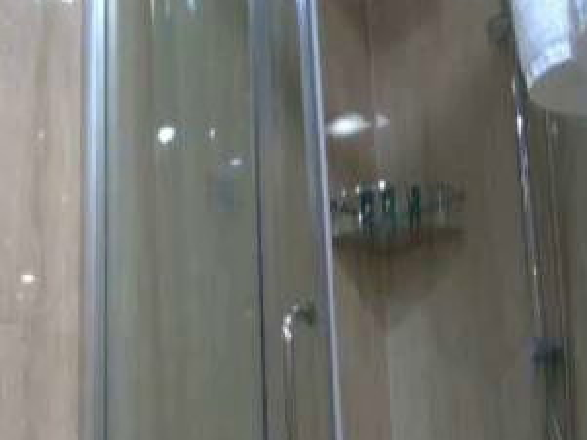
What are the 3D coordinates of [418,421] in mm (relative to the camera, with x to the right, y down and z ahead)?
(283, 352, 1515)

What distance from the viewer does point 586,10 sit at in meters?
0.58

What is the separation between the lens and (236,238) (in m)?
0.82

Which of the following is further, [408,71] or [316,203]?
[408,71]

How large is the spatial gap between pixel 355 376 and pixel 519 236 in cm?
40.6

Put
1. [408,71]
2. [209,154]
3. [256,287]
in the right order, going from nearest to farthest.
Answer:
[256,287] < [209,154] < [408,71]

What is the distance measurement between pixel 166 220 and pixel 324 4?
2.665ft

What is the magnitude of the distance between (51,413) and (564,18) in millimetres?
759

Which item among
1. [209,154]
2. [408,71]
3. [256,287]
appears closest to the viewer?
[256,287]

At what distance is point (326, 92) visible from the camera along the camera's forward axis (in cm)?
159.3

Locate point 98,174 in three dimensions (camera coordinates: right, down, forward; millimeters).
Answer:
(-327, -60, 1037)

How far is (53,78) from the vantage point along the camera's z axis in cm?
103.1

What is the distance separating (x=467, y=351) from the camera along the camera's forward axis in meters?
1.47

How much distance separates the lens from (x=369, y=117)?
5.632ft

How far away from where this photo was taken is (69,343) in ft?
3.16

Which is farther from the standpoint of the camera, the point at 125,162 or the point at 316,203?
the point at 125,162

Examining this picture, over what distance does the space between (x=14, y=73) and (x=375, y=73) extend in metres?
1.01

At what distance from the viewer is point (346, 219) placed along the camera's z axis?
59.81 inches

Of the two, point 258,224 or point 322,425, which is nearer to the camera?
point 322,425

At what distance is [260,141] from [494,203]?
32.73 inches

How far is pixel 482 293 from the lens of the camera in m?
1.47

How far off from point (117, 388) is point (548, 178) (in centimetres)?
93.5

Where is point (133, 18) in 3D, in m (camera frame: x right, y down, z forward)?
(-0.280, -0.264, 1.102)
